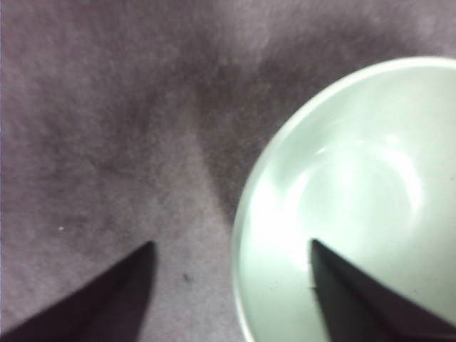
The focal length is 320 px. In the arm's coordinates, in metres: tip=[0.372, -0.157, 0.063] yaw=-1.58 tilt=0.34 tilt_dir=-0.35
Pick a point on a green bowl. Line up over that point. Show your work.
Green bowl: at (355, 174)
Where the gripper would land: (235, 249)
Gap right in the image ≈ 0.062 m
Gap up in the image ≈ 0.027 m
Image right, in the arm's axes = (cos(yaw), sin(yaw)) = (cos(-1.58), sin(-1.58)) = (-0.009, -1.000)
Image up, in the arm's axes = (-sin(yaw), cos(yaw)) = (1.000, -0.009)
Move = gap right * image right + gap up * image up = 0.062 * (-0.009, -1.000) + 0.027 * (1.000, -0.009) = (0.026, -0.062) m
Goal = tip + move = (0.372, -0.157) + (0.026, -0.062) = (0.398, -0.219) m
Length of the move = sqrt(0.026^2 + (-0.062)^2) = 0.067 m
Lined up before the move (within 0.02 m)? 0.067 >= 0.02, so no
